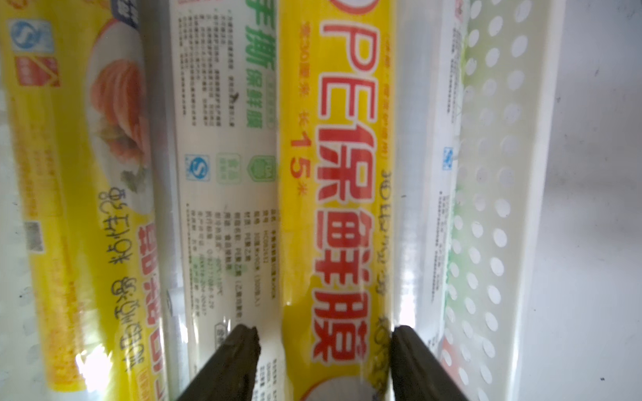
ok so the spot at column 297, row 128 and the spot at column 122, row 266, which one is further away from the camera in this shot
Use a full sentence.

In this photo, of the spot at column 297, row 128 and the spot at column 122, row 266, the more distant one is the spot at column 122, row 266.

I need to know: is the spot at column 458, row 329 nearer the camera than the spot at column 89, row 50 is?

No

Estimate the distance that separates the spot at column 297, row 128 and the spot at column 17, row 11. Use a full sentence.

Measured in 3D, the distance from the spot at column 297, row 128 to the spot at column 17, row 11 is 94 mm.

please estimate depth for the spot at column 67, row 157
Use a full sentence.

The camera sees the spot at column 67, row 157 at a depth of 89 mm.

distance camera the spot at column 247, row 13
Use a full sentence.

From the look of it, the spot at column 247, row 13 is 85 mm from the camera.

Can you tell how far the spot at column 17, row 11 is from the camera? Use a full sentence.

The camera sees the spot at column 17, row 11 at a depth of 79 mm.

